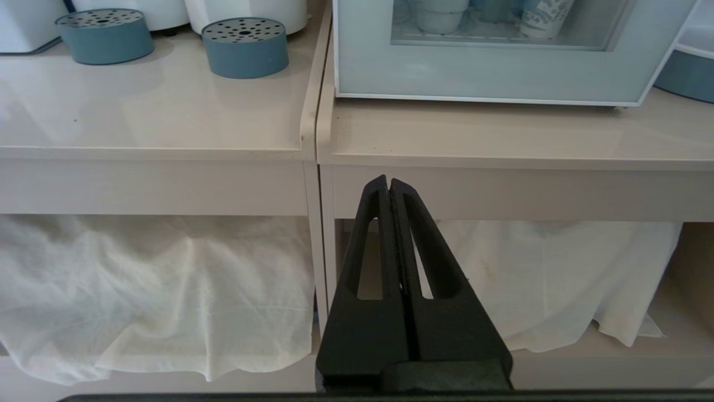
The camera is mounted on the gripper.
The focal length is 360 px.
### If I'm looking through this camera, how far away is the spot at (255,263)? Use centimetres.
68.1 centimetres

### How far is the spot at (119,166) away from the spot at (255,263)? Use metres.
0.328 metres

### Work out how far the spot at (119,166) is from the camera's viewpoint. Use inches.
15.7 inches

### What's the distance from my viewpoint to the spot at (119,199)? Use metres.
0.435 metres

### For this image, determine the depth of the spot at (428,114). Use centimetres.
45.0 centimetres

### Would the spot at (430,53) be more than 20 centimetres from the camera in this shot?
yes

